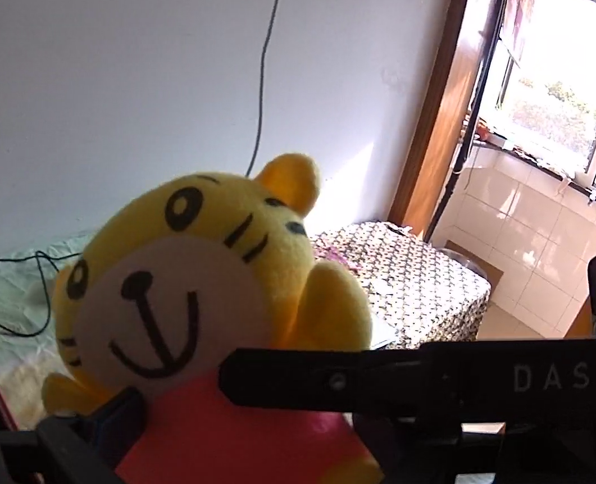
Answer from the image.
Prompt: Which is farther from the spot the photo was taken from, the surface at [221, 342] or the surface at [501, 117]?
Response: When the surface at [221, 342] and the surface at [501, 117] are compared by camera distance, the farther is the surface at [501, 117].

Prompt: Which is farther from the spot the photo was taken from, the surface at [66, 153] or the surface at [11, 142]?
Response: When the surface at [66, 153] and the surface at [11, 142] are compared by camera distance, the farther is the surface at [66, 153].

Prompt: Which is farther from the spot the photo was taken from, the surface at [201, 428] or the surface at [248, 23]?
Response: When the surface at [201, 428] and the surface at [248, 23] are compared by camera distance, the farther is the surface at [248, 23].

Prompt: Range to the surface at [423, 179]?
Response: The range from the camera to the surface at [423, 179] is 148.3 centimeters.

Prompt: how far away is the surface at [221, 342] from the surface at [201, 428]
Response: The Euclidean distance from the surface at [201, 428] to the surface at [221, 342] measures 2.7 centimeters.

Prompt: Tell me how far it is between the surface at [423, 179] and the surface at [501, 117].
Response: The 3D distance between the surface at [423, 179] and the surface at [501, 117] comes to 111.6 centimeters.

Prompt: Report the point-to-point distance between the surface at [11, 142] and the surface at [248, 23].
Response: The 3D distance between the surface at [11, 142] and the surface at [248, 23] comes to 48.6 centimeters.

